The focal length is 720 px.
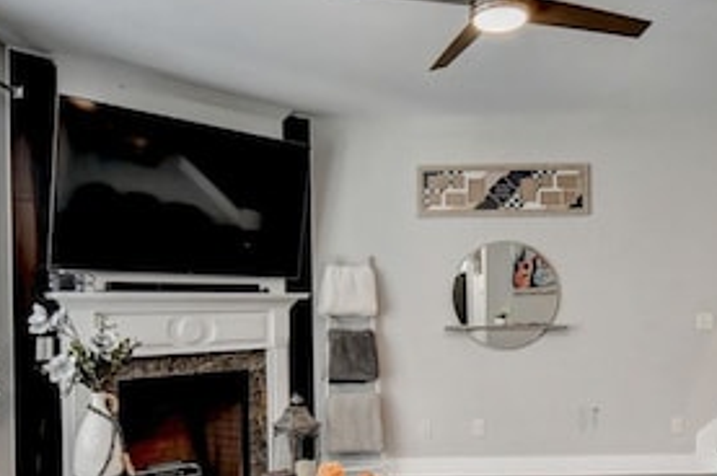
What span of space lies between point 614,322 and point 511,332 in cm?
75

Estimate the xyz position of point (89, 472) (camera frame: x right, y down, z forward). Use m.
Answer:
(-1.36, 1.20, 3.61)

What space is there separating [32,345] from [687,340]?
4275 mm

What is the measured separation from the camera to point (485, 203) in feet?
17.3

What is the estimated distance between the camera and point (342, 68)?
168 inches

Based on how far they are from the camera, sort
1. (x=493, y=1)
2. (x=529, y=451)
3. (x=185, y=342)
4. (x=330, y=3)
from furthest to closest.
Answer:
(x=529, y=451), (x=185, y=342), (x=330, y=3), (x=493, y=1)

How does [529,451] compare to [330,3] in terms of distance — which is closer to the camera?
[330,3]

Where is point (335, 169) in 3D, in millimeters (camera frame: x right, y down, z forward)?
(-161, -479, 5355)

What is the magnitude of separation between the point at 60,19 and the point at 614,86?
3178mm

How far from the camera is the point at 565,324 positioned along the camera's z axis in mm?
5147

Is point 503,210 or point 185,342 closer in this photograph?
point 185,342

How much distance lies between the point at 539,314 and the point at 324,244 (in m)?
1.64

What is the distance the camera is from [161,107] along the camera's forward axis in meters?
4.54

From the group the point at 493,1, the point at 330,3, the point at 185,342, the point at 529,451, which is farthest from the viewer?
the point at 529,451

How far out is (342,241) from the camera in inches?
209

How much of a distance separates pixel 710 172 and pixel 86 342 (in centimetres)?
431

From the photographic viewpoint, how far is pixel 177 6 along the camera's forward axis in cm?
345

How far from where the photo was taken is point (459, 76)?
4.35 meters

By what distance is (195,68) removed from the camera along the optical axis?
4.32 metres

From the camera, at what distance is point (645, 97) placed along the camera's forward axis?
483 cm

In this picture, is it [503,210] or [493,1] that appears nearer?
[493,1]

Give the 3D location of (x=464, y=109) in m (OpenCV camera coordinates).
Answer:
(0.75, -0.87, 5.12)

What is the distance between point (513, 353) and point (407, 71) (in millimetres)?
2173
